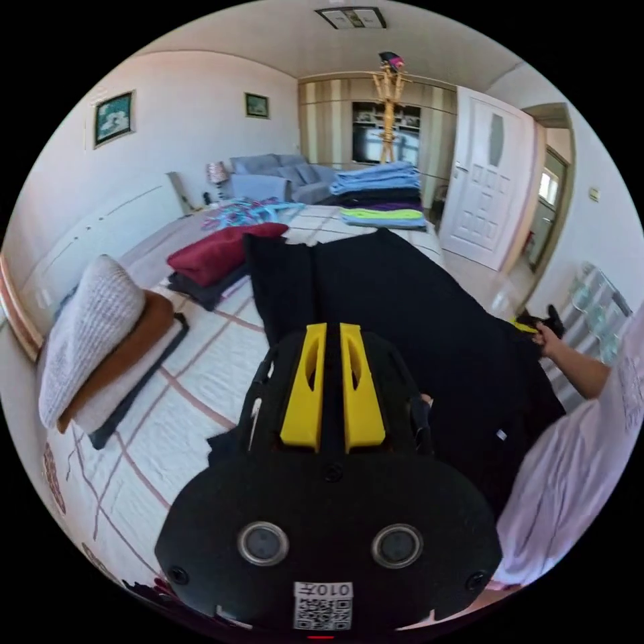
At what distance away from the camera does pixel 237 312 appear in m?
0.48

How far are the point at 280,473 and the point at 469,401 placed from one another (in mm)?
422

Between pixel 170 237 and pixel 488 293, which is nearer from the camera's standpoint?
pixel 170 237

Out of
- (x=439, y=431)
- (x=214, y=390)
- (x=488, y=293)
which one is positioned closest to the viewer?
(x=439, y=431)

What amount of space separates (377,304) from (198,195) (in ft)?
9.02

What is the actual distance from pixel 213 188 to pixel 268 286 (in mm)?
2649

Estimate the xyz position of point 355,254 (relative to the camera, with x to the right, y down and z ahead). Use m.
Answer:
(0.115, -0.268, 0.648)

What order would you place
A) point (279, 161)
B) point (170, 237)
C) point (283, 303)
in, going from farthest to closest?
point (279, 161)
point (170, 237)
point (283, 303)

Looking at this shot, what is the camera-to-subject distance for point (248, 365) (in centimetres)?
37.1

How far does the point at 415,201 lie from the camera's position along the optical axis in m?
0.73

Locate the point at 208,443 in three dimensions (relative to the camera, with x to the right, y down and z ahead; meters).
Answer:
(-0.202, 0.201, 0.256)

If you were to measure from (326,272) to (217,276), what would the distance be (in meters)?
0.32

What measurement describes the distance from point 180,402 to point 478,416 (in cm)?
61.8

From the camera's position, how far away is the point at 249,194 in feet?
6.53

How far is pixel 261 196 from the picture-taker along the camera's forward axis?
1.95 metres

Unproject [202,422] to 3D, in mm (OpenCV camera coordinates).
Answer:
(-228, 176, 285)

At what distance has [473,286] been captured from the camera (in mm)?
1734

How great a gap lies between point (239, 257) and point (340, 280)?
0.31 metres

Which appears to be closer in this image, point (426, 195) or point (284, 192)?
point (284, 192)

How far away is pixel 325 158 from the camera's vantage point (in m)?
3.12

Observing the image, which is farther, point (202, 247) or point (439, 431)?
point (202, 247)

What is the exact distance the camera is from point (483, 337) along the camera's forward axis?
40.6cm

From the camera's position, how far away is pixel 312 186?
2564 mm
